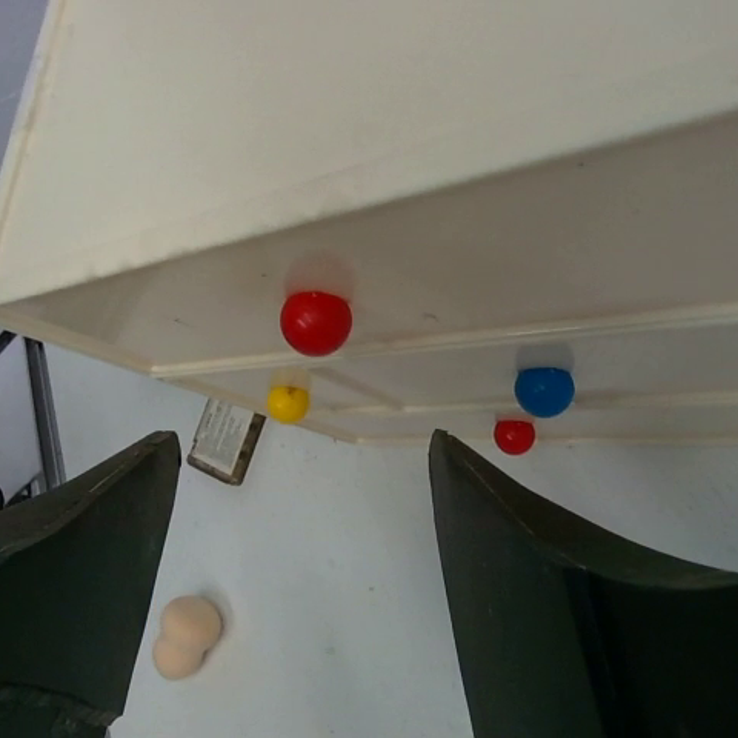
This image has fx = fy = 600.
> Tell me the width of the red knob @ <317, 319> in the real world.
1.8 cm.
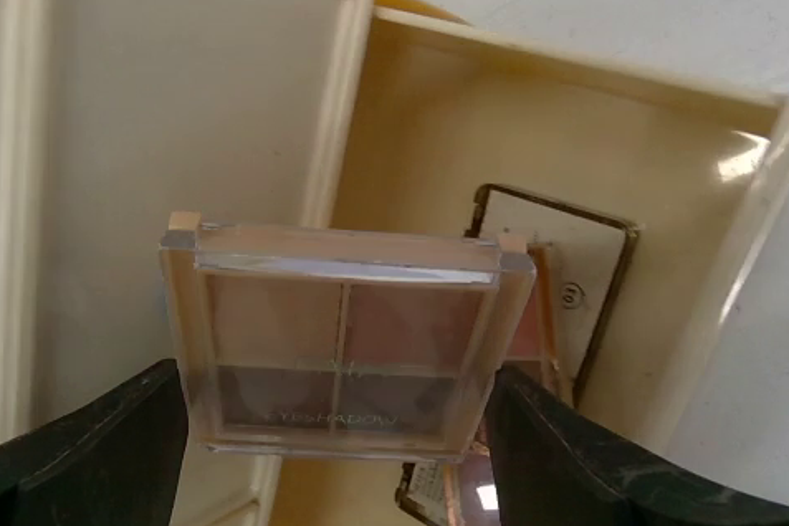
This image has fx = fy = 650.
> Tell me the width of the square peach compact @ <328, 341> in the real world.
6.5 cm.
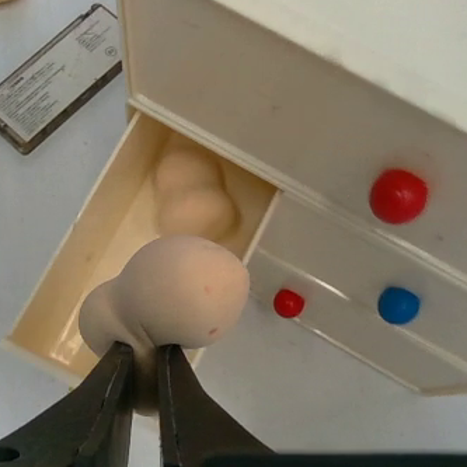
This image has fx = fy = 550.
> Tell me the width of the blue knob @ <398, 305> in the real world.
1.8 cm.
